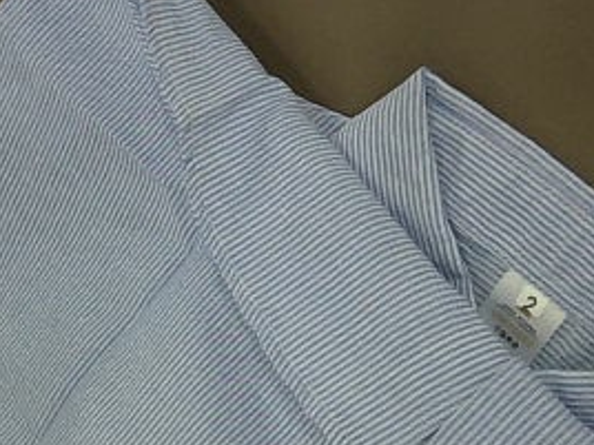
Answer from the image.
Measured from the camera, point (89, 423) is 43.9cm away.
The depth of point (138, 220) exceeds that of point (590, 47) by 8.0cm.
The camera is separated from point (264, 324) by 37.0cm.
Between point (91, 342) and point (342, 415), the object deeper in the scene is point (91, 342).
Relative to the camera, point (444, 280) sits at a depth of 34.6cm.
